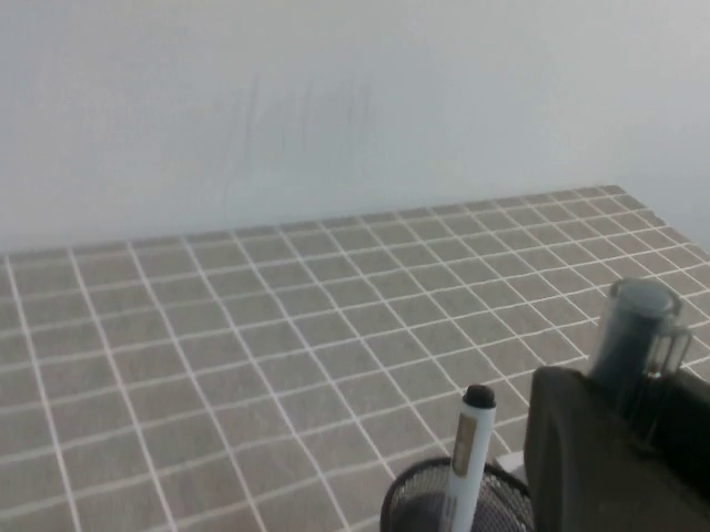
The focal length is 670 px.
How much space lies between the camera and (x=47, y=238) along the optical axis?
1.843 ft

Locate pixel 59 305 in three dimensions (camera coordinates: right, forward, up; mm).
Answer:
(-221, 519, -24)

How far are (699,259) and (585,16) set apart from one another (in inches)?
11.88

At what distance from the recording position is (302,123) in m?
0.608

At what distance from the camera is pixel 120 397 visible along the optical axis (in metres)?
0.456

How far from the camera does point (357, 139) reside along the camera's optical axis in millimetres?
647

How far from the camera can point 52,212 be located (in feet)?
1.803

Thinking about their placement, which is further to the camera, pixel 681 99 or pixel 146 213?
pixel 681 99

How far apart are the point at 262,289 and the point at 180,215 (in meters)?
0.106

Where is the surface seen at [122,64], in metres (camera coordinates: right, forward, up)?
(-0.167, 0.501, 0.156)

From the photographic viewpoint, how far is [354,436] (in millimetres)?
466

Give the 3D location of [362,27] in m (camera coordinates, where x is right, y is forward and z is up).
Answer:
(0.012, 0.577, 0.212)

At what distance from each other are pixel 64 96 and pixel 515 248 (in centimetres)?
45.4

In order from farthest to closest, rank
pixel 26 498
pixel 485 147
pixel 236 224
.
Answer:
1. pixel 485 147
2. pixel 236 224
3. pixel 26 498

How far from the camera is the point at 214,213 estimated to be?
62.3 centimetres

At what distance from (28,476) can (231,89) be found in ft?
1.071

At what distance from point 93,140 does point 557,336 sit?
42.4 centimetres

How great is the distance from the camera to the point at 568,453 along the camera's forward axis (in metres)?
0.085

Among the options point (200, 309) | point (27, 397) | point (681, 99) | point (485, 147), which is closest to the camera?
point (27, 397)

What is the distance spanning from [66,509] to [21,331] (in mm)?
159

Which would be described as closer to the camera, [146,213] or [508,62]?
[146,213]

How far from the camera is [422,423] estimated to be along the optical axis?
1.601 feet

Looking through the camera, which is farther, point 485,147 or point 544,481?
point 485,147
